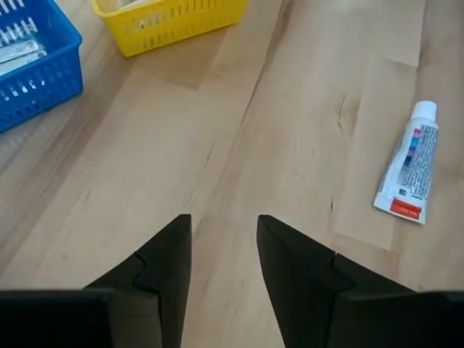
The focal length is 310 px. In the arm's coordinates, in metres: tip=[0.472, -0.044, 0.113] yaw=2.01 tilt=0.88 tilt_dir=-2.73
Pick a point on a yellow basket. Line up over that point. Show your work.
Yellow basket: pixel (155, 23)
Spot straight below the gripper: (208, 292)
Offset right in the image ≈ -0.045 m
Offset up in the image ≈ 0.212 m
Image right, in the arm's axes = (cos(yaw), sin(yaw)) = (cos(2.01), sin(2.01)) = (-0.425, 0.905)
Image up, in the arm's axes = (-sin(yaw), cos(yaw)) = (-0.905, -0.425)
Move = offset right × image right + offset up × image up = -0.045 × (-0.425, 0.905) + 0.212 × (-0.905, -0.425) = (-0.173, -0.131) m
Target = tip + move = (0.472, -0.044) + (-0.173, -0.131) = (0.299, -0.175) m
Distance to move = √((-0.173)² + (-0.131)²) = 0.217 m
Lined up before the move (within 0.02 m)? 0.217 ≥ 0.02, so no
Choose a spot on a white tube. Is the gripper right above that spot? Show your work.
White tube: pixel (402, 194)
Spot straight below the gripper: (208, 292)
Offset right in the image ≈ 0.146 m
Offset up in the image ≈ 0.067 m
Image right, in the arm's axes = (cos(yaw), sin(yaw)) = (cos(2.01), sin(2.01)) = (-0.425, 0.905)
Image up, in the arm's axes = (-sin(yaw), cos(yaw)) = (-0.905, -0.425)
Move = offset right × image right + offset up × image up = 0.146 × (-0.425, 0.905) + 0.067 × (-0.905, -0.425) = (-0.123, 0.104) m
Target = tip + move = (0.472, -0.044) + (-0.123, 0.104) = (0.349, 0.060) m
Distance to move = √((-0.123)² + 0.104²) = 0.161 m
Lined up (within 0.02 m)? 0.161 ≥ 0.02, so no
